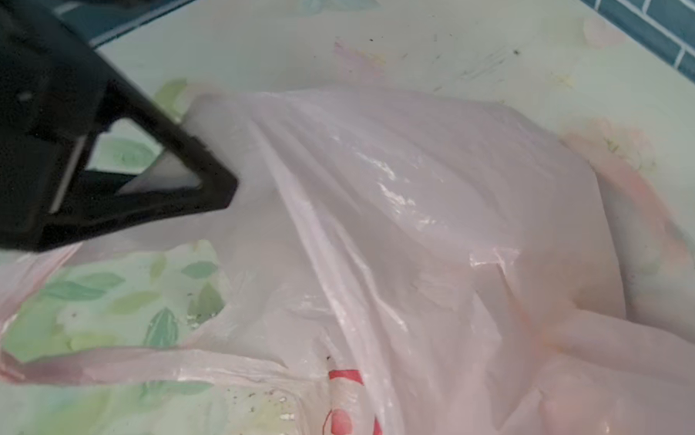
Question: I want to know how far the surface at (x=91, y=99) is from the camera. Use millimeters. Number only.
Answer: 180

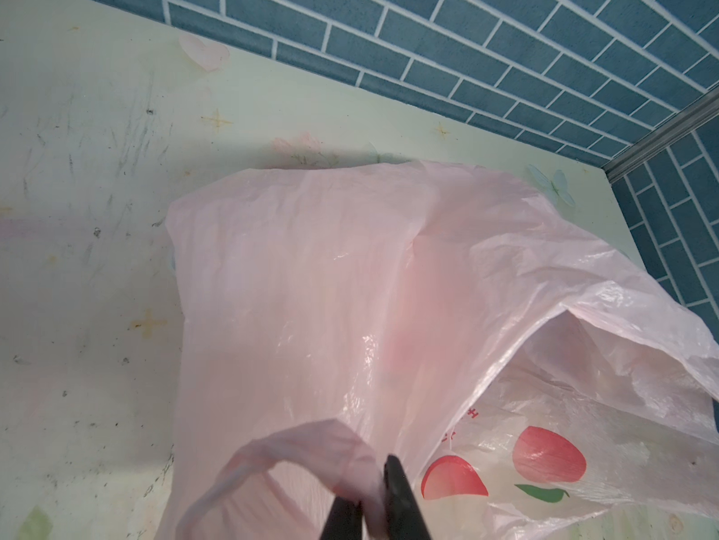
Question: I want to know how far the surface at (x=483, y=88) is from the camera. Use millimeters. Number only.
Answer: 524

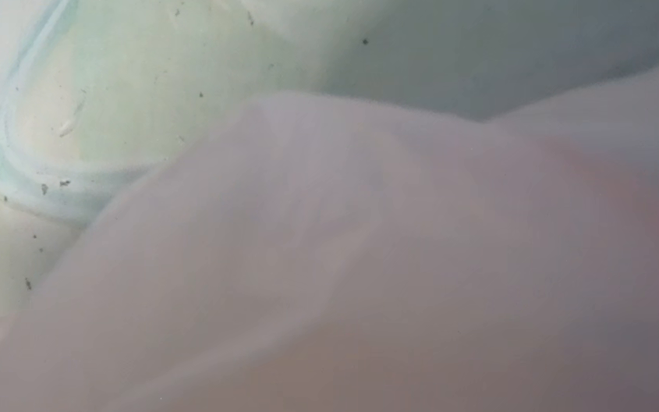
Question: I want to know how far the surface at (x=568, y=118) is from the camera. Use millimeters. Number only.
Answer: 114

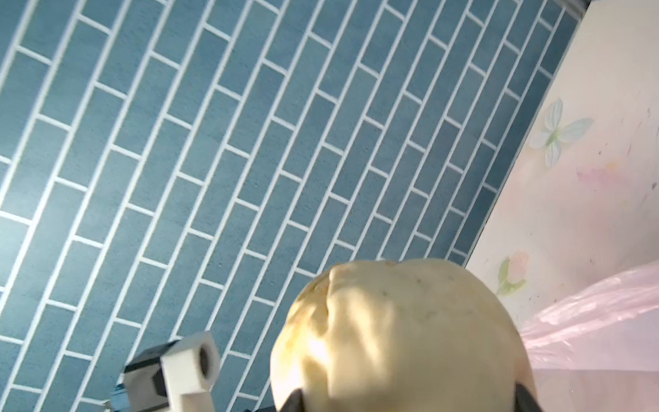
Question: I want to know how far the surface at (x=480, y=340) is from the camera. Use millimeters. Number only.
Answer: 84

